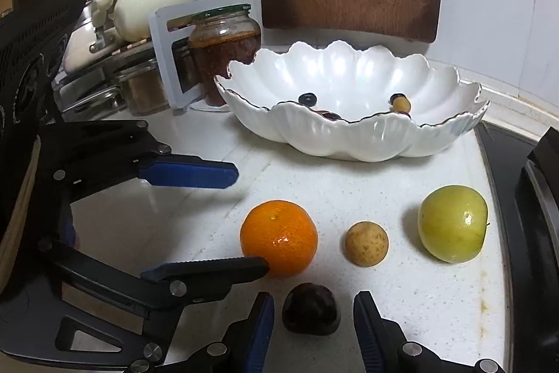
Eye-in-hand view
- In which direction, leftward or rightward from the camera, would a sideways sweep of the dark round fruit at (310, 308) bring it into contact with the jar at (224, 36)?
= leftward
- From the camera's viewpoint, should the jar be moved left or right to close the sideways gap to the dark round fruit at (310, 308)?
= right
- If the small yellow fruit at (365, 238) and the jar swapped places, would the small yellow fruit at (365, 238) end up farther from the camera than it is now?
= yes
